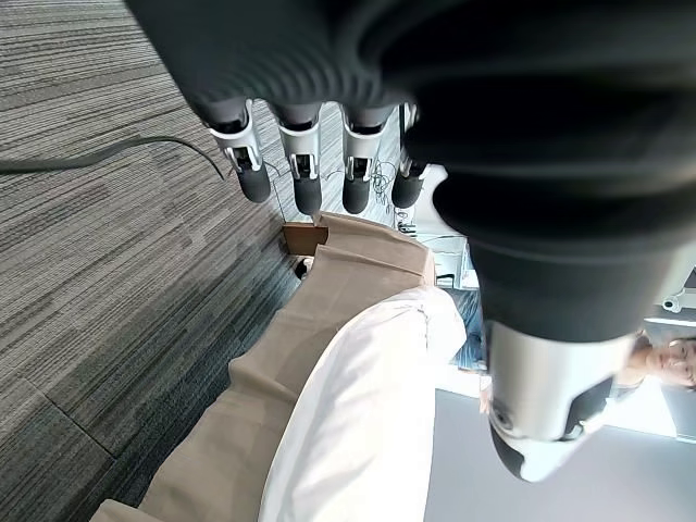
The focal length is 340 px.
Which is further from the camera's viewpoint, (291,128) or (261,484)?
(261,484)

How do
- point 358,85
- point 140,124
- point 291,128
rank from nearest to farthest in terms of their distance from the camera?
1. point 358,85
2. point 291,128
3. point 140,124

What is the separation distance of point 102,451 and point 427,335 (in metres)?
0.699

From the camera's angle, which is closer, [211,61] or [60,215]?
[211,61]

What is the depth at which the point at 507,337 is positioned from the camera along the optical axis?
0.269 ft

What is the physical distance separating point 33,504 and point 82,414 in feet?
0.493

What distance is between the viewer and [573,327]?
0.070 meters

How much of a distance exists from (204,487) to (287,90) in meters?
0.562

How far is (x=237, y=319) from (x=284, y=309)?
0.314 meters

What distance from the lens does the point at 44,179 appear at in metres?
0.554

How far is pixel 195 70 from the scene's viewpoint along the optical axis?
0.234ft

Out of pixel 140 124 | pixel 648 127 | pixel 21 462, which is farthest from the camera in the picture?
pixel 140 124

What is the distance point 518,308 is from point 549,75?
44 mm

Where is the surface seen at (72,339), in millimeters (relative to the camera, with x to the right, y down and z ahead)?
(-507, 106, 611)

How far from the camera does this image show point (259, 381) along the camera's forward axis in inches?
23.75

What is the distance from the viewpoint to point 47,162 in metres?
0.557

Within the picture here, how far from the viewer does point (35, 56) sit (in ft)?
1.723

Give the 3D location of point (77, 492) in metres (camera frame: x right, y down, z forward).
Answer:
(-0.522, 0.398, 0.635)

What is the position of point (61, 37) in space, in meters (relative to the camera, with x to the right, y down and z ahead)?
(-0.488, -0.403, 0.556)

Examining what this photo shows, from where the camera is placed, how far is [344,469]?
1.559 ft

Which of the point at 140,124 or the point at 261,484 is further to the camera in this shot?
the point at 140,124

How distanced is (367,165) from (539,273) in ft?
0.353

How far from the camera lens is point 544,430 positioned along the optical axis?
3.82 inches
